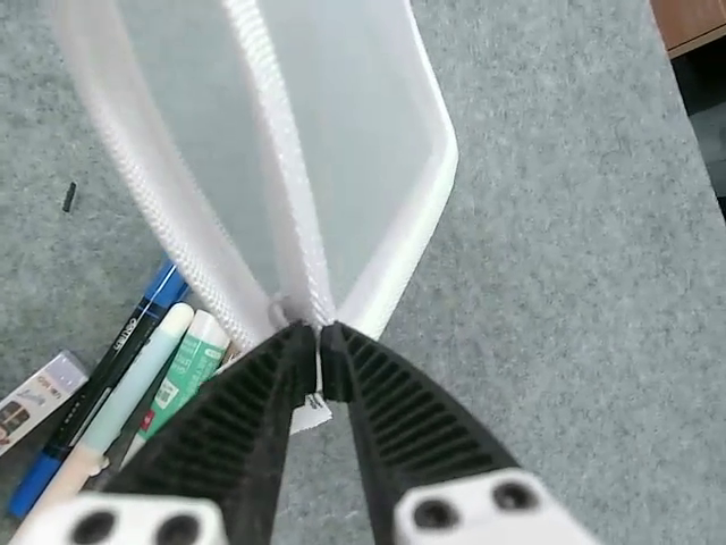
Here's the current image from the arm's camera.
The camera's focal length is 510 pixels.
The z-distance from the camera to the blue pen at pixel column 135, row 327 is 0.218m.
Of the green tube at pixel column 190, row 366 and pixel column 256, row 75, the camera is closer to pixel column 256, row 75.
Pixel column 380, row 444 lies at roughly 0.090m from the camera.
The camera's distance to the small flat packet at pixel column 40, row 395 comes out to 0.200m.
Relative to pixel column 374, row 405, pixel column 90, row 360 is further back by 0.121m.
